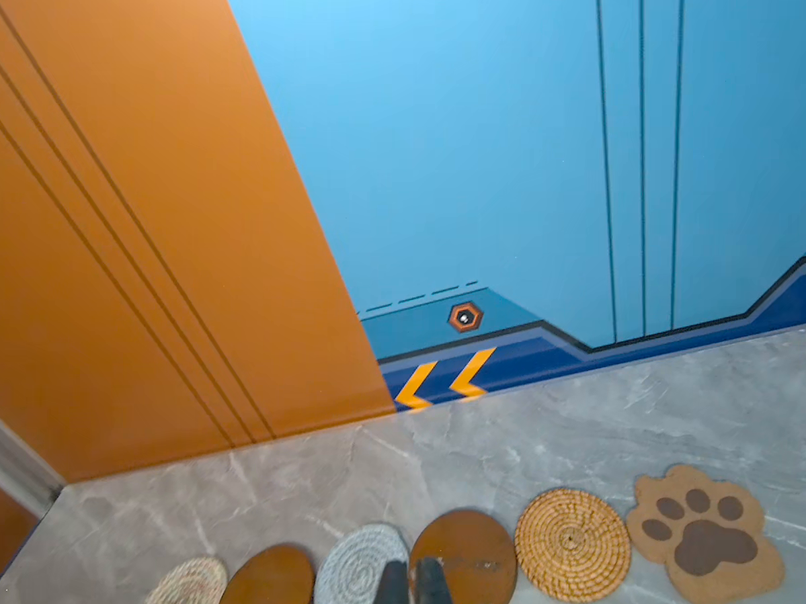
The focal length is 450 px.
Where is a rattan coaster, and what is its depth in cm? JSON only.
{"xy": [571, 533], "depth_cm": 44.5}
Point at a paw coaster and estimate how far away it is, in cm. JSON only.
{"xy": [697, 519], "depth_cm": 42.1}
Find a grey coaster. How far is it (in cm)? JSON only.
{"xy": [347, 581], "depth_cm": 47.2}
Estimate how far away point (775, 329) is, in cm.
60.0
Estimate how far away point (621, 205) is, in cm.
51.2
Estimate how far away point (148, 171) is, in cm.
49.2
